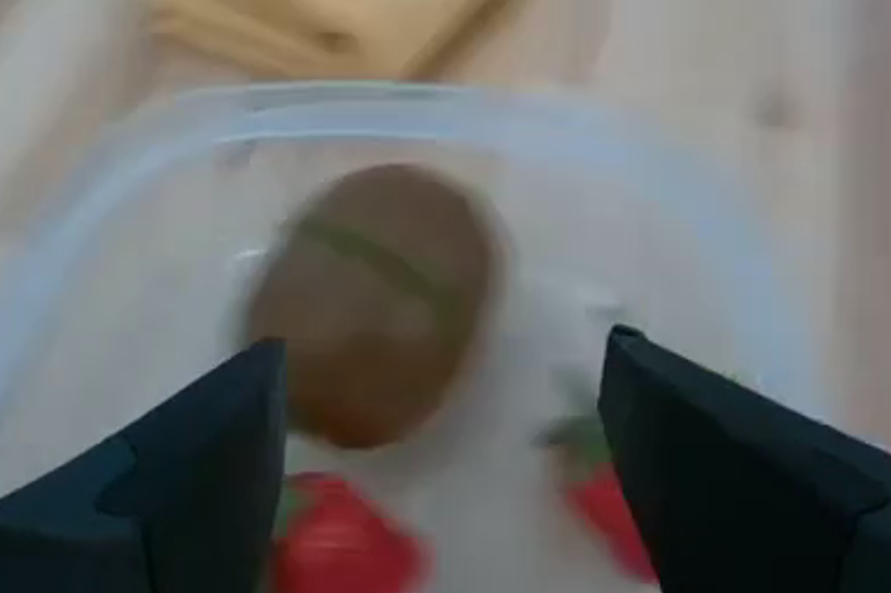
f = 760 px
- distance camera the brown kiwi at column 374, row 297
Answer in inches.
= 5.9
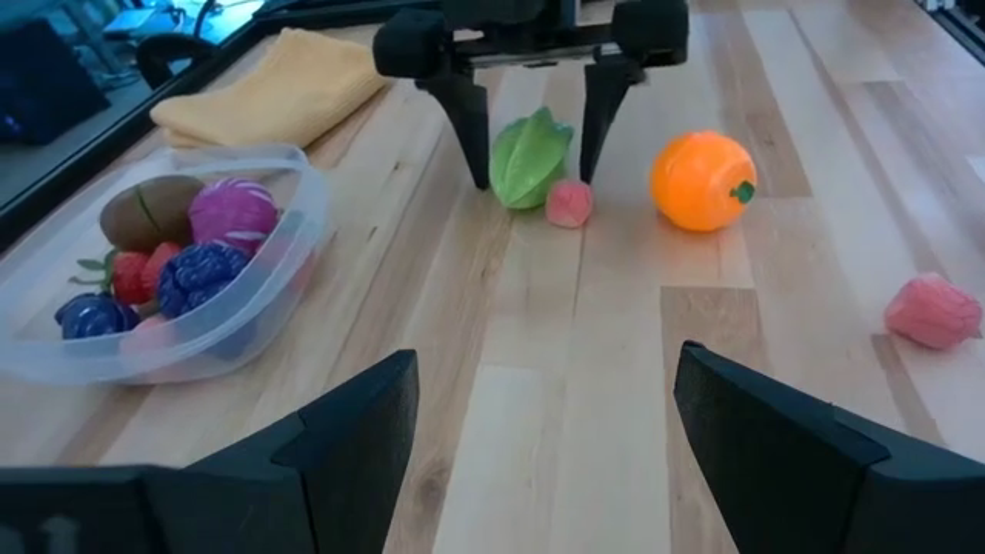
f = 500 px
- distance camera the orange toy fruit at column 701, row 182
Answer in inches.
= 10.4
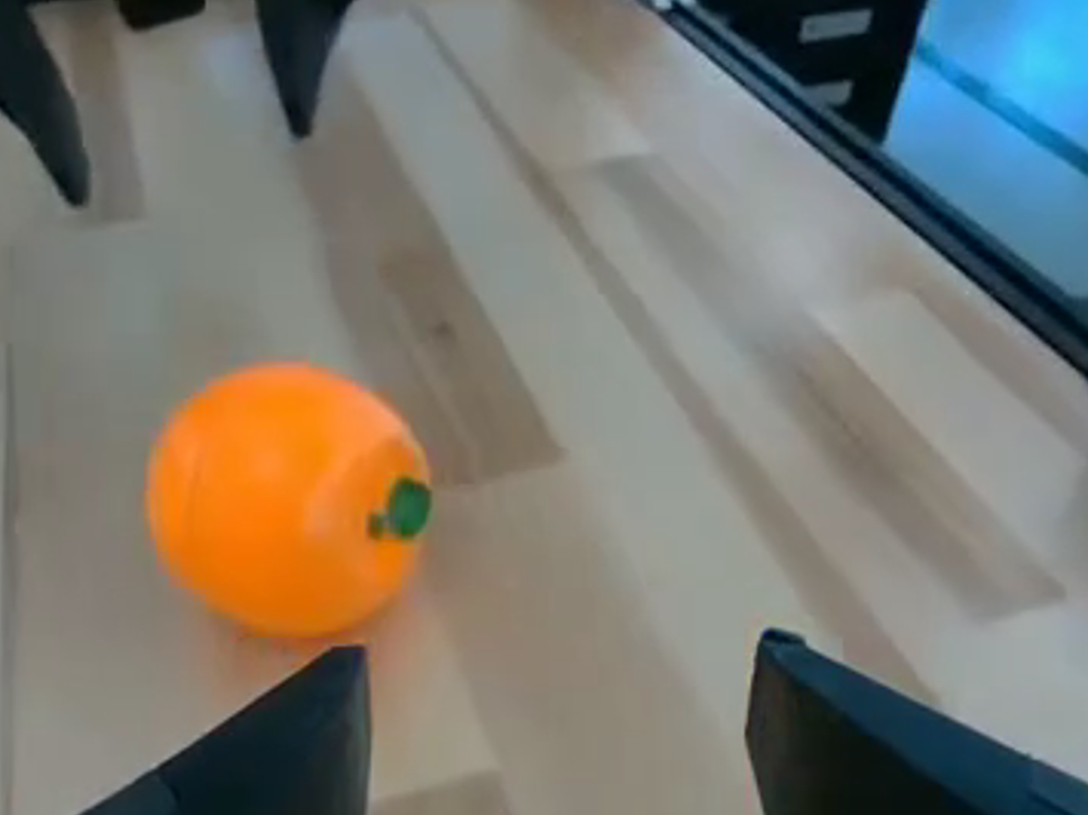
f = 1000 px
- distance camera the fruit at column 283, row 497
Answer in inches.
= 7.3
